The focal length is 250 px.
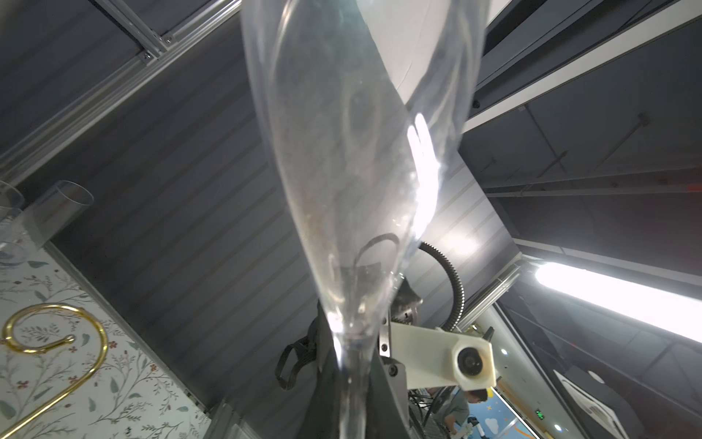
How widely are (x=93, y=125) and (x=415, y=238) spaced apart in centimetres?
85.0

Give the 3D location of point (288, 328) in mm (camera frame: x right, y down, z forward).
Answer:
(-175, 284, 686)

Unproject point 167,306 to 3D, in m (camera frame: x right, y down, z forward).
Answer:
(-0.481, 0.211, 0.643)

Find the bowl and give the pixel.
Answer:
(357, 152)

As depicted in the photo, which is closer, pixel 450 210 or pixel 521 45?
pixel 450 210

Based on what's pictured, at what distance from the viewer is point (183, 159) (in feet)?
2.06

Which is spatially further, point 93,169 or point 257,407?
point 257,407

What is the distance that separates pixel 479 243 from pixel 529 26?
2112 millimetres

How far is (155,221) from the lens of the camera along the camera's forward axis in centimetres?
62.7

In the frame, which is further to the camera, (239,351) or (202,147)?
(239,351)

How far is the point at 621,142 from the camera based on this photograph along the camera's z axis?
2019mm

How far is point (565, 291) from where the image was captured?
1.938 ft

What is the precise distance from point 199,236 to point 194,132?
247 millimetres

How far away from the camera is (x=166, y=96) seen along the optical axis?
0.61m

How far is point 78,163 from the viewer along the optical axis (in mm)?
600

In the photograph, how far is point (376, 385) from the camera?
0.232 feet

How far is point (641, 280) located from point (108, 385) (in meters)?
1.06

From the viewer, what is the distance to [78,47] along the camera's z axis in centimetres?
48.5
